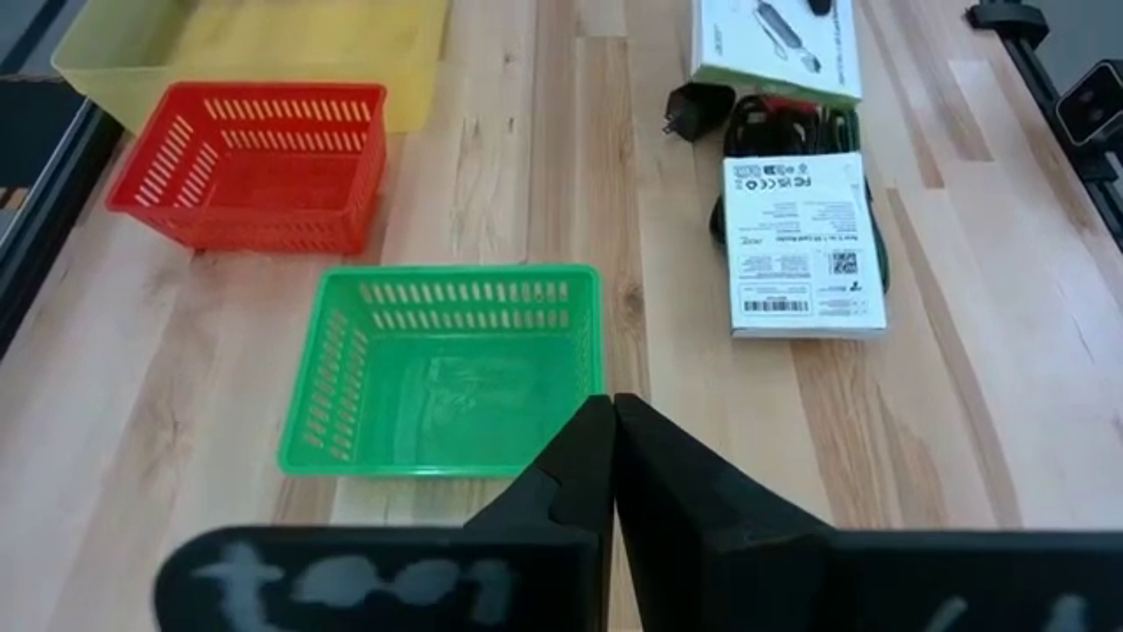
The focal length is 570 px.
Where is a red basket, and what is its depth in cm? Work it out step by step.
Location: (251, 174)
Opposite edges: (245, 247), (248, 84)
Apparent size = sqrt((248 - 245)^2 + (247 - 84)^2) = 163 px
Actual size: about 11.1 cm
Distance from the camera = focal length * actual size / apparent size = 570 * 11.1 / 163 = 38.8 cm
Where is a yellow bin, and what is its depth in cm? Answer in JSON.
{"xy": [143, 44], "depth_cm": 46.1}
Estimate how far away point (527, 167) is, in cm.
42.0
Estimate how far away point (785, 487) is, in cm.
30.7
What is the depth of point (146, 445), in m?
0.32
